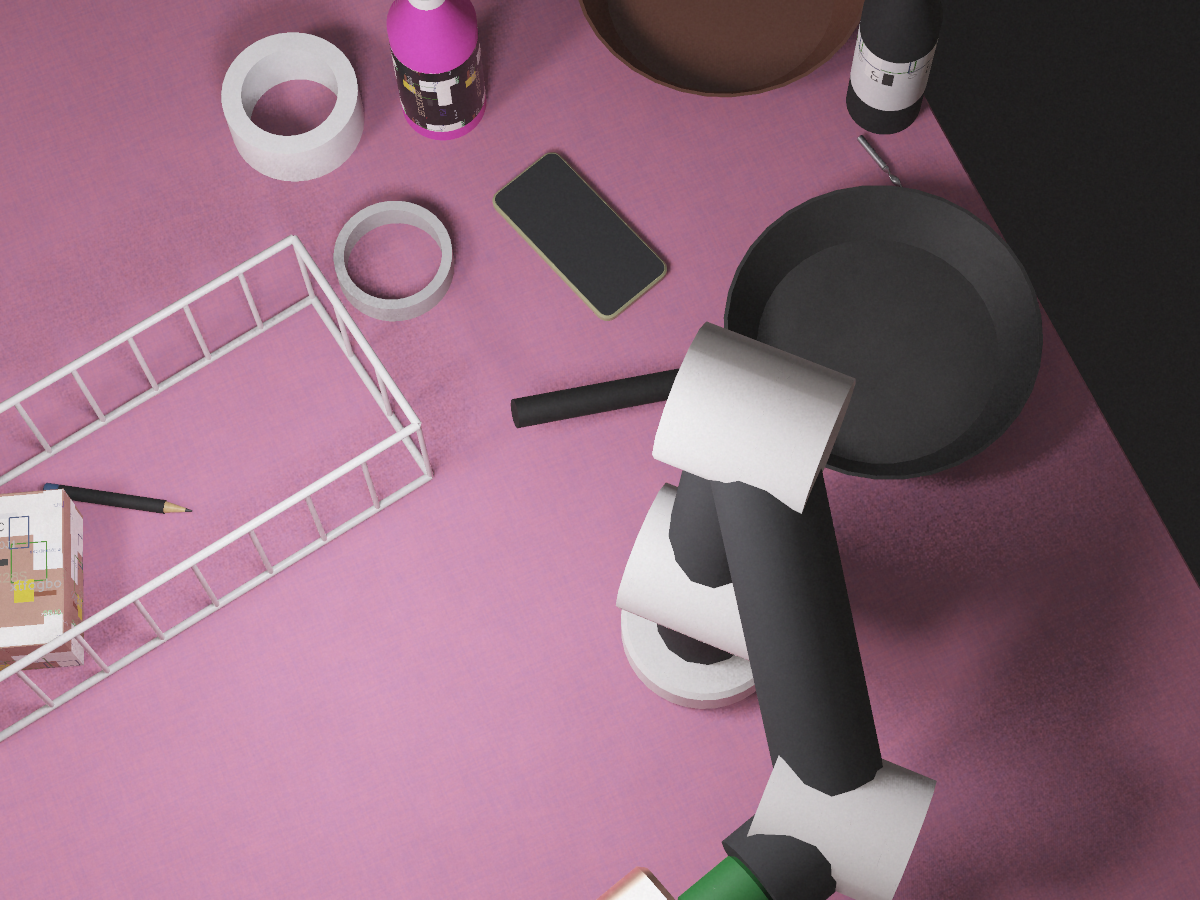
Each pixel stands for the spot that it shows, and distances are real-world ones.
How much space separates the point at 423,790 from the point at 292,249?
444 millimetres

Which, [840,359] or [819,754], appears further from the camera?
[840,359]

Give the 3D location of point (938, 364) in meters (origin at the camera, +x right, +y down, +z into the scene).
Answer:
(0.259, -0.066, 1.766)

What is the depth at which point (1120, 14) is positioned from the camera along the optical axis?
2750mm

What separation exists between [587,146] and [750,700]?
0.467 meters

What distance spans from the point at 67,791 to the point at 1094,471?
0.796 m

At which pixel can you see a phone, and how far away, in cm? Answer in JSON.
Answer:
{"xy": [579, 236], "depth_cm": 180.1}

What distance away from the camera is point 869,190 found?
1.772 metres

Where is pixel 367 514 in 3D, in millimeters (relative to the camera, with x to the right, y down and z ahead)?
(-174, 48, 1727)

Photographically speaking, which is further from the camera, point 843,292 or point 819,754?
point 843,292

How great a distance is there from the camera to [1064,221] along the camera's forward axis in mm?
2660

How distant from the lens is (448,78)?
68.80 inches

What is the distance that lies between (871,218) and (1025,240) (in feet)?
2.985

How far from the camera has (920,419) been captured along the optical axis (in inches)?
68.93

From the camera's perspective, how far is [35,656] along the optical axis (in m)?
1.579

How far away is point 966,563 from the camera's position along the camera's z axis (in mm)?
1716

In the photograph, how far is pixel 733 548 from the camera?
143.9 cm

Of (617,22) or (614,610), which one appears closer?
(614,610)
